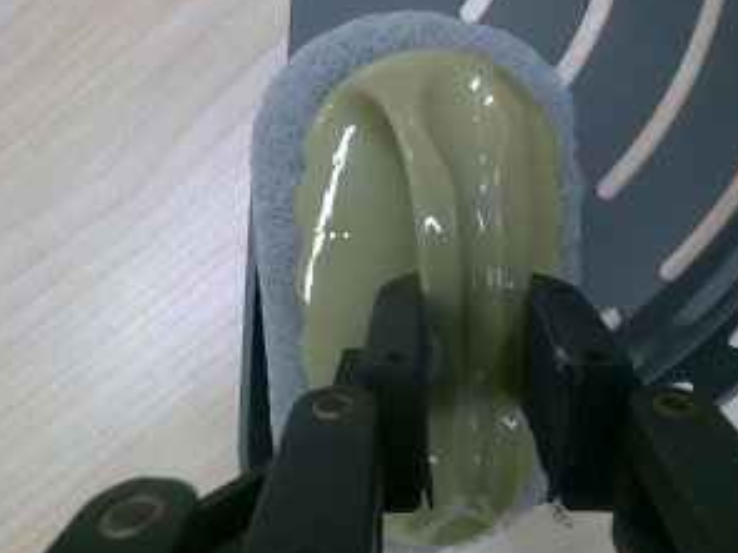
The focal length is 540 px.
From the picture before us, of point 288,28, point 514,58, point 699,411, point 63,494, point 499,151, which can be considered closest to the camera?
point 699,411

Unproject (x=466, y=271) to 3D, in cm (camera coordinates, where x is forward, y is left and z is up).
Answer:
(9.8, -1.8, 0.1)

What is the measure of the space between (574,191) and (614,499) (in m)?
0.076

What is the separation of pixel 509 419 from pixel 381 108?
2.53 inches

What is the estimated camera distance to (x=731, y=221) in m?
0.195

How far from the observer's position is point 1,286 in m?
0.210

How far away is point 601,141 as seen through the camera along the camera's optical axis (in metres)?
0.195

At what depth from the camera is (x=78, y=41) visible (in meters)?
0.197

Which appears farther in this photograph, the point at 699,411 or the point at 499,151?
the point at 499,151

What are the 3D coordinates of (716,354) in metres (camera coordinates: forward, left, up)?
(0.185, -0.127, -0.028)

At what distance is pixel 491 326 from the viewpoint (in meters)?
0.099

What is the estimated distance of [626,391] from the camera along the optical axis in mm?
73

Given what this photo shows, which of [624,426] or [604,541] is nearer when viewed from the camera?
[624,426]

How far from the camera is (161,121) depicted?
0.656 feet

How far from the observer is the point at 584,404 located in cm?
7.4

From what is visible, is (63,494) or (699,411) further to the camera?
(63,494)

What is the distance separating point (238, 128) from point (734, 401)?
0.716 feet

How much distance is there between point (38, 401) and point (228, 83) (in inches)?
5.42

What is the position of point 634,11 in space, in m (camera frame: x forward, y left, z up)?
(0.189, -0.096, 0.096)

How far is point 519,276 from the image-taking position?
100mm

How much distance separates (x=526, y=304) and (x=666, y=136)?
137 mm

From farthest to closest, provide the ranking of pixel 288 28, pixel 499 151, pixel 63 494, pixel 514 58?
1. pixel 63 494
2. pixel 288 28
3. pixel 514 58
4. pixel 499 151

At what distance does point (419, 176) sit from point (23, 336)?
182 mm
